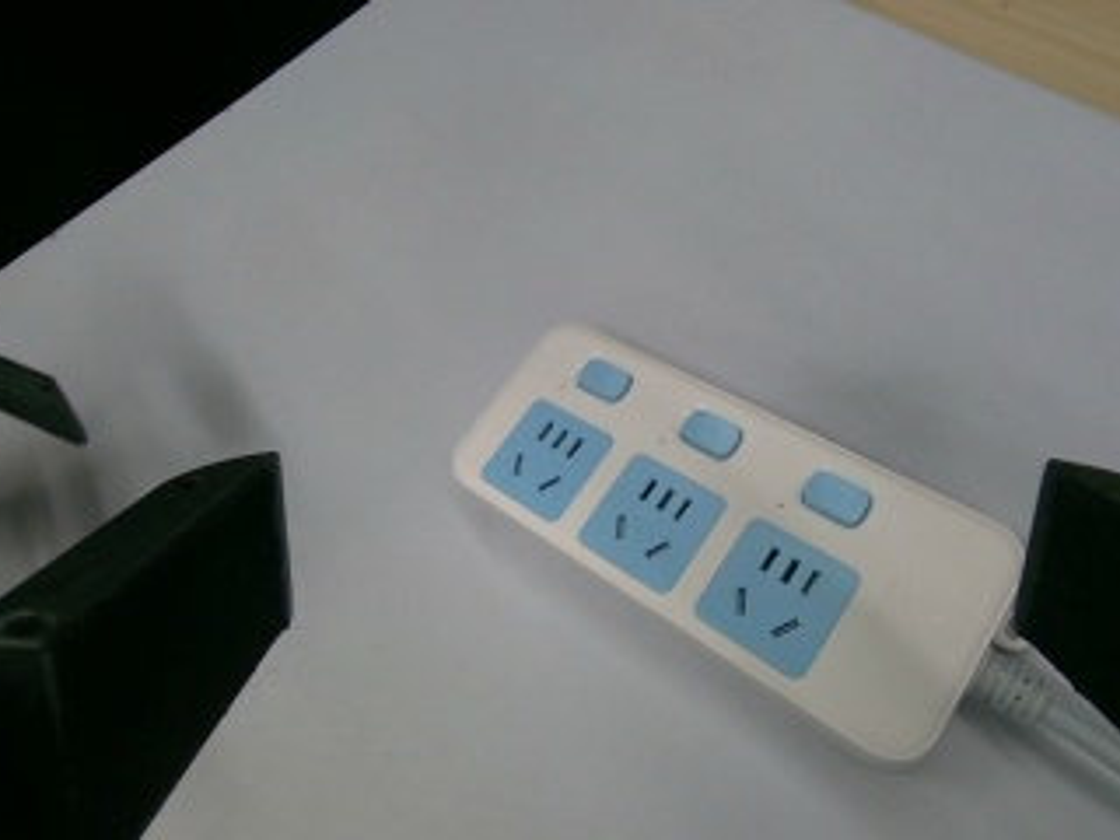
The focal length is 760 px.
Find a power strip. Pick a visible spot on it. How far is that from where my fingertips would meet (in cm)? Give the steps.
Where the fingertips would meet: pixel (633, 464), depth ≈ 11.2 cm
Power strip: pixel (813, 565), depth ≈ 20.8 cm
Forward = object depth − fingertip depth = 20.8 − 11.2 = 9.6 cm
Right of the fingertips ≈ 5.7 cm
Down from the fingertips ≈ 3.3 cm
Straight-line distance = √(forward² + right² + down²) = √(9.6² + 5.7² + 3.3²) = 11.6 cm
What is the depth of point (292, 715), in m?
0.264
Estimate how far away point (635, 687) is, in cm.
23.5
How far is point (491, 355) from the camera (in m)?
0.312
